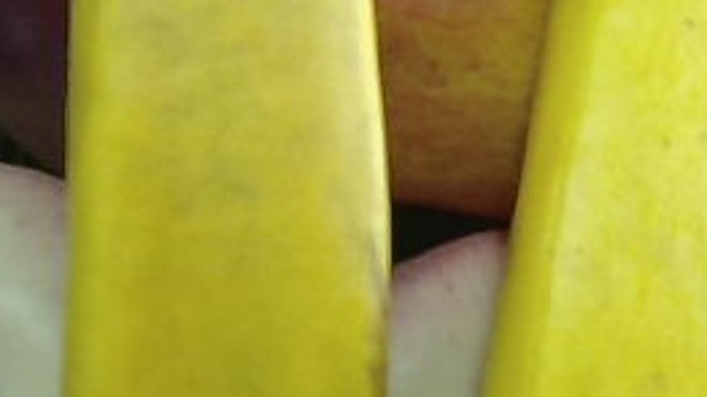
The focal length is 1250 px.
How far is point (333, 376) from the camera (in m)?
0.143
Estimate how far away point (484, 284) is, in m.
0.172
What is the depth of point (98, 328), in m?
0.144
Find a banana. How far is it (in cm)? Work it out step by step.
Location: (228, 155)
Endpoints: (72, 152), (385, 159)
Size in the image = sqrt((385 - 72)^2 + (159 - 152)^2) = 313 px
Physical size: about 3.7 cm
Distance from the camera = focal length * physical size / size in the image = 1250 * 3.7 / 313 = 14.8 cm
